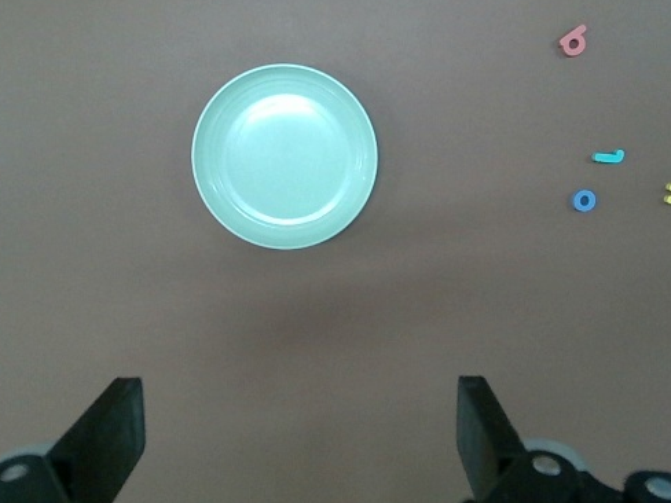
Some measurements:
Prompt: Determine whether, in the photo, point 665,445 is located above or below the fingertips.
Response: Point 665,445 appears below the fingertips in the photo.

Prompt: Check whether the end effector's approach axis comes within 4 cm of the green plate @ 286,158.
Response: no

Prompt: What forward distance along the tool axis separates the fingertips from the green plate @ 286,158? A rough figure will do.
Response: Around 0.43 m forward.

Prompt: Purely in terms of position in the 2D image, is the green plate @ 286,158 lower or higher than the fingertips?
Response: The green plate @ 286,158 is higher in the 2D image.

